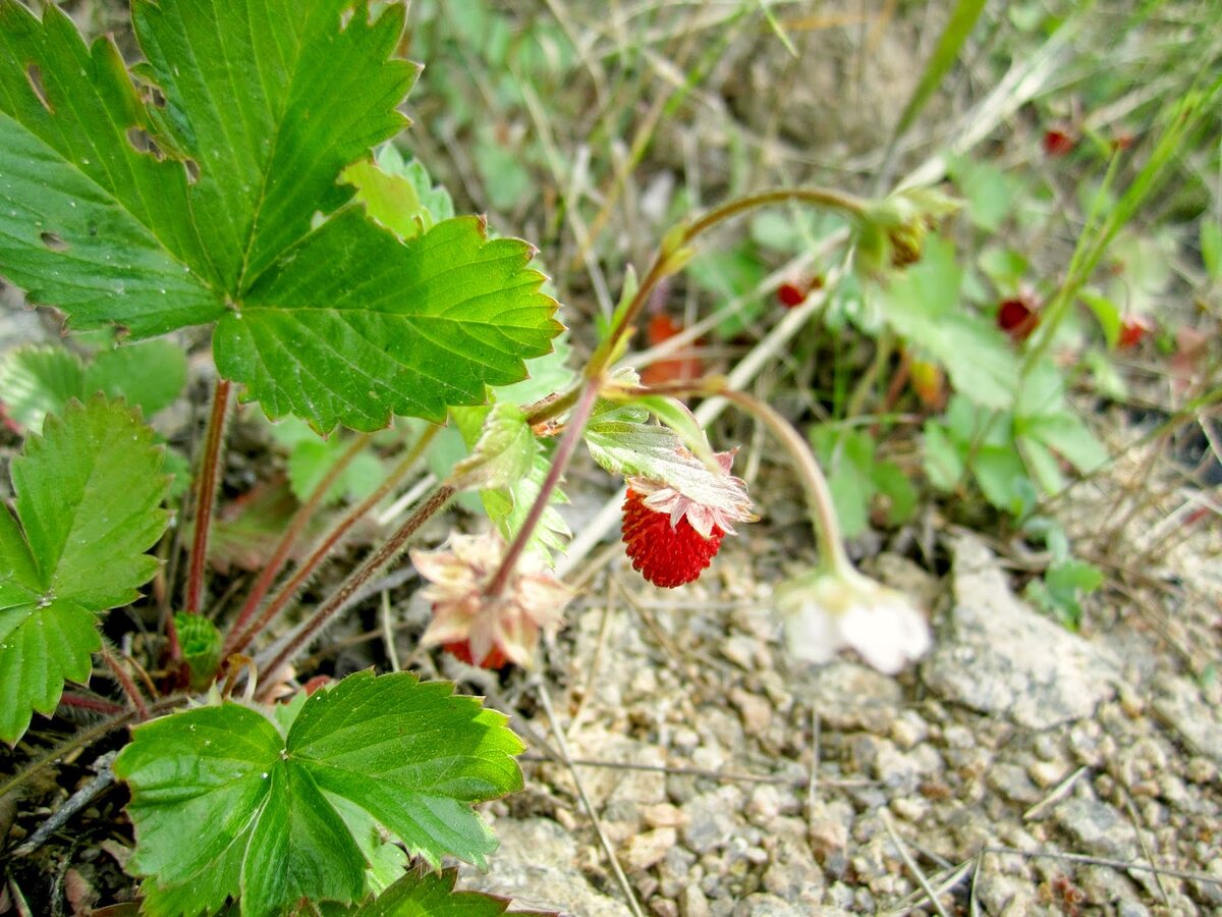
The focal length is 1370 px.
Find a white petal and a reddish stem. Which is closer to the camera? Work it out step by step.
White petal: pixel (886, 634), depth ≈ 15.0 cm
Reddish stem: pixel (206, 499), depth ≈ 17.5 cm
Comparison: 15.0 < 17.5
Closer to the camera: white petal
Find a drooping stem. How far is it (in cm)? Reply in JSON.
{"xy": [685, 238], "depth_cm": 14.4}
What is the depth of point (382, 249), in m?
0.156
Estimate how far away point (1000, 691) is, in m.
0.204
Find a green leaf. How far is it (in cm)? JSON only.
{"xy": [385, 324], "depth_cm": 15.8}
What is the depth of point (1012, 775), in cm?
19.3
